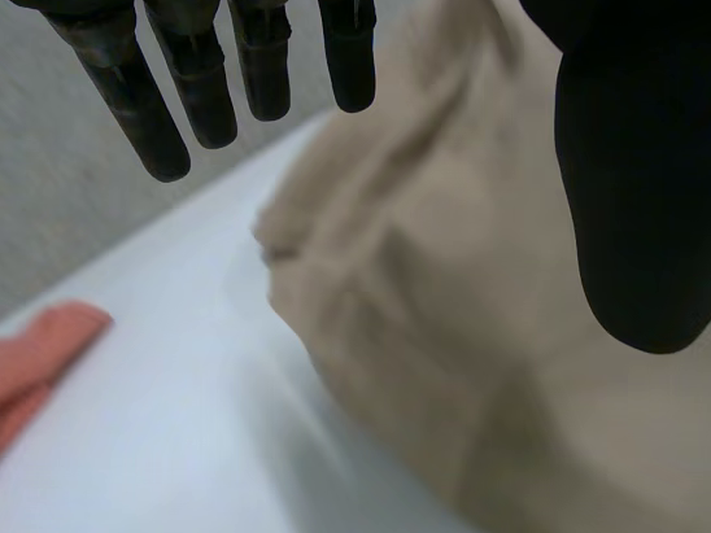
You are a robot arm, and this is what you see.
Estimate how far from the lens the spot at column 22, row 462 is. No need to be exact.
about 333 mm
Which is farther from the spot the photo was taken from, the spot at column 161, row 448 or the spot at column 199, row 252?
the spot at column 199, row 252
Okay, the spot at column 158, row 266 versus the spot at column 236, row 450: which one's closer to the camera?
the spot at column 236, row 450
